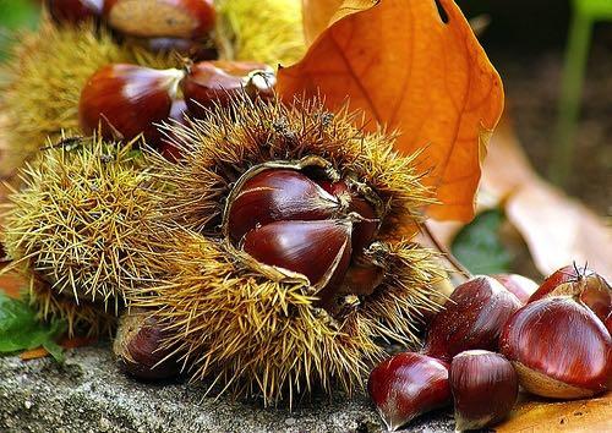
From the image, the width of the small twig is estimated at 2 mm.
The longest measurement of the cluster of chestnuts at x=164, y=97 is around 53 mm.
The physical length of the brown chestnut at x=278, y=201 comes to roughly 27 mm.
In camera coordinates, the cluster of chestnuts at x=164, y=97 has a depth of 374 mm.
Relative to the camera, the brown chestnut at x=278, y=201 sits at a depth of 327 mm.
